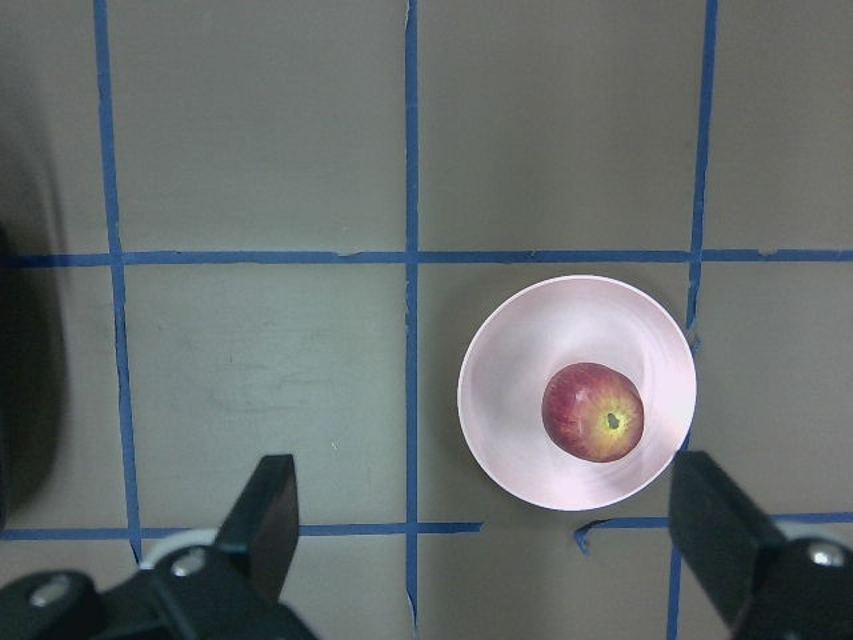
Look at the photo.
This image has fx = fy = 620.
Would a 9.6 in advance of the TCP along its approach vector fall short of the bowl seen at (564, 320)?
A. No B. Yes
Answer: B.
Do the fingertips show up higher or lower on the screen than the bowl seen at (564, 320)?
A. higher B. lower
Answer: B.
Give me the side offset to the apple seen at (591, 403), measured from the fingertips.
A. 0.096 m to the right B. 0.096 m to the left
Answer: A.
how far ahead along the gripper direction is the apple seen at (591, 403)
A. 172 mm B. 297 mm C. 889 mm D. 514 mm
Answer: B.
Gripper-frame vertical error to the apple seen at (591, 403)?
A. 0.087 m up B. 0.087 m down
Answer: B.
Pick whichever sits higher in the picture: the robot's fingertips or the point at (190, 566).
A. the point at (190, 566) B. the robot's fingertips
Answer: B.
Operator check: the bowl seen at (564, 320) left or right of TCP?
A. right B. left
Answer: A.
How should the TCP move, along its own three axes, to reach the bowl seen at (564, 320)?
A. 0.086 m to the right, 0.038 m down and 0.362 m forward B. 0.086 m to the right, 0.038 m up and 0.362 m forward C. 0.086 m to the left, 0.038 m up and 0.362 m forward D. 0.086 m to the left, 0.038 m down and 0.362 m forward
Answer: A.
